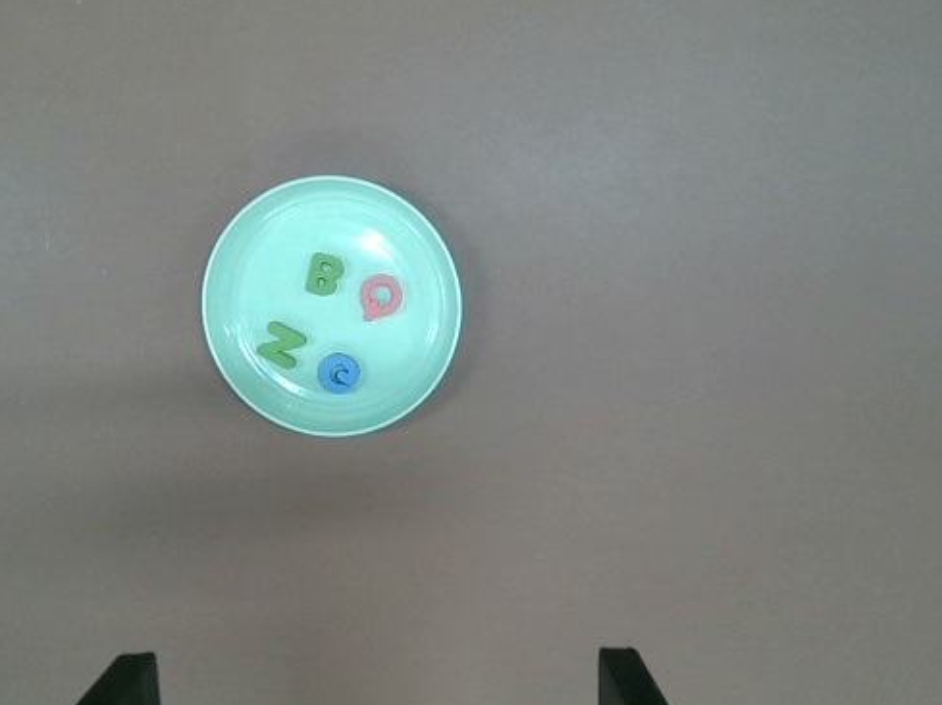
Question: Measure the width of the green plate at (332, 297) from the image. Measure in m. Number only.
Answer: 0.196

